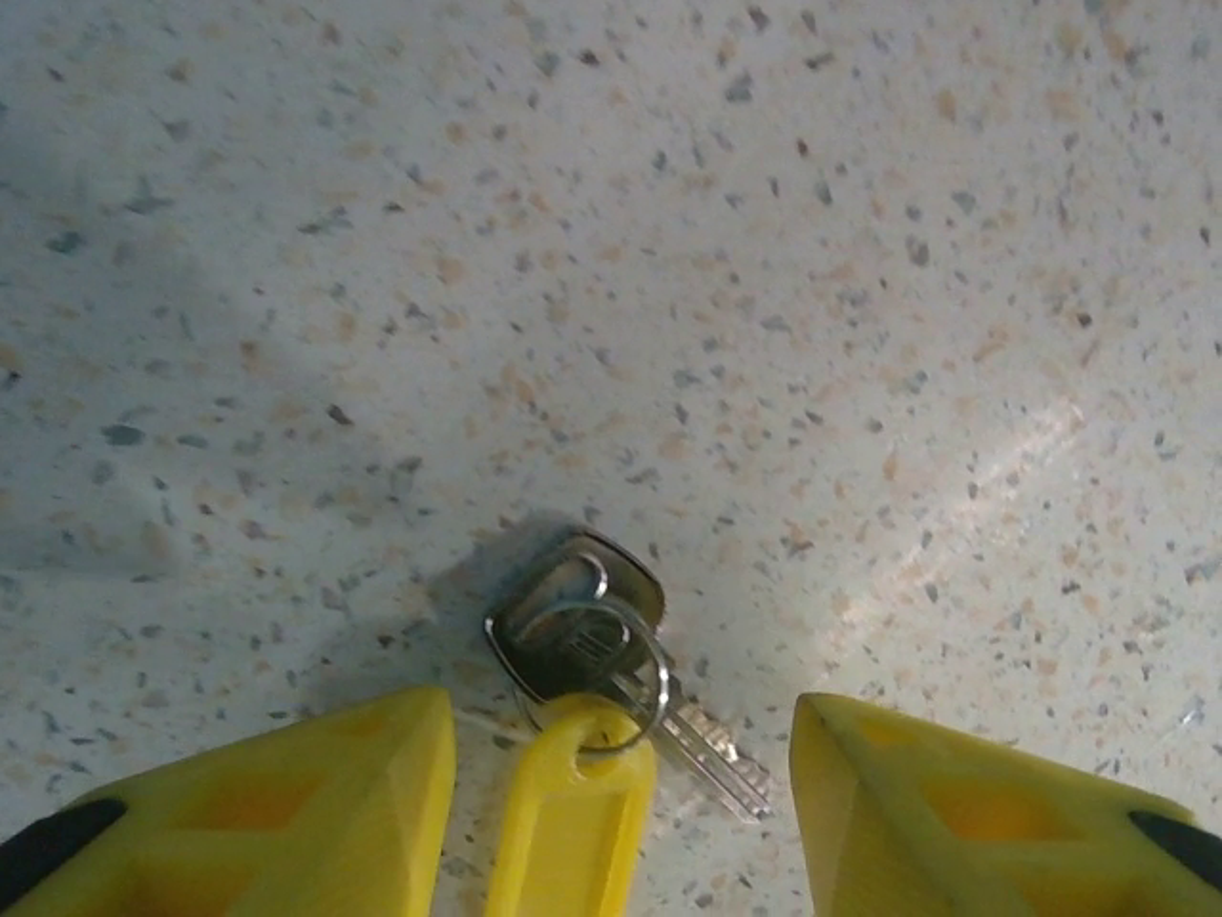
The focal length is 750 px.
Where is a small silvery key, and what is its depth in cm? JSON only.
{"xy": [575, 625], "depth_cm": 10.6}
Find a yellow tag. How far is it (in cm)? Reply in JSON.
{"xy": [579, 807], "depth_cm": 10.7}
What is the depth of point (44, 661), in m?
0.103
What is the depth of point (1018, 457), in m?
0.110
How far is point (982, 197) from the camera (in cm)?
10.6
